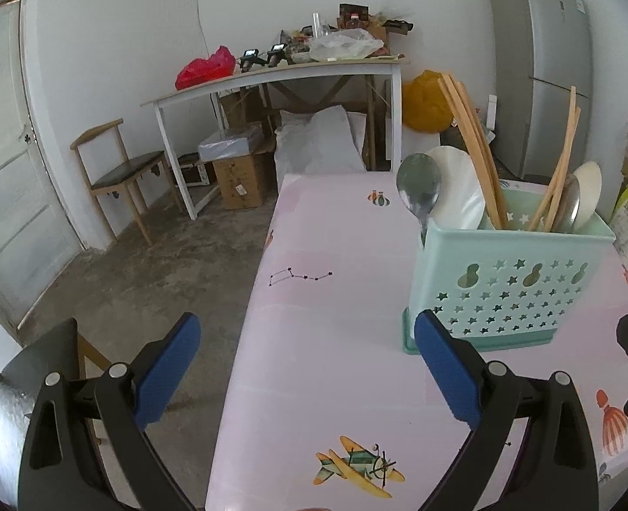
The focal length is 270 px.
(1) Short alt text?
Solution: Robot gripper over a table with utensils
(2) depth check: the green holder at pixel (x=508, y=286) vs the pink counter at pixel (x=329, y=312), which is farther
Solution: The pink counter is further away.
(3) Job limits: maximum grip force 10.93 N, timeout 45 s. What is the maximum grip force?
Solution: 10.93 N
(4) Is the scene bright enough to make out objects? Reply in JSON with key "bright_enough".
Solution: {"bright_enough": true}
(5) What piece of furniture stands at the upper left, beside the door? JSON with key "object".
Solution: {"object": "chair"}
